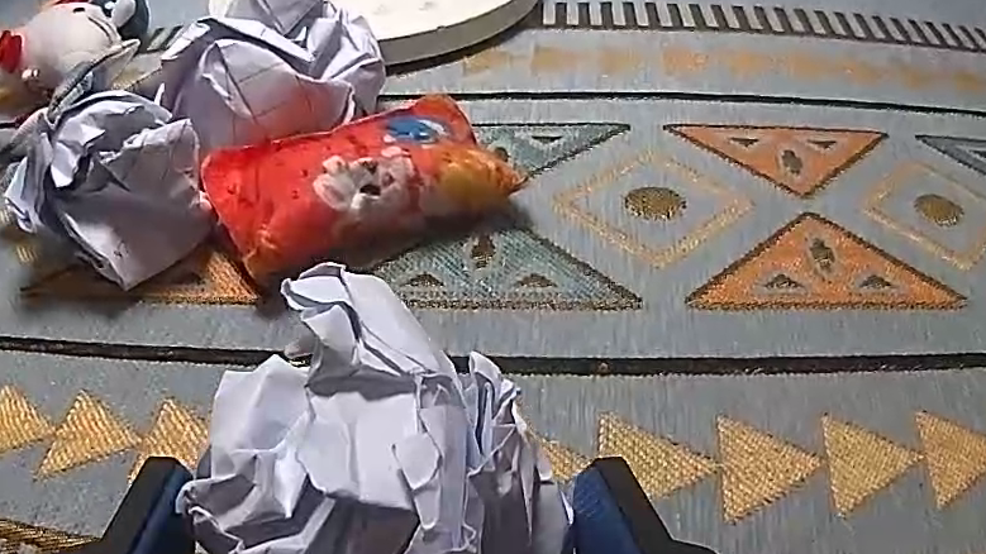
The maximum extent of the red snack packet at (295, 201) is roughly 7.8 centimetres.
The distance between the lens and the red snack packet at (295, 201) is 20.8 centimetres.
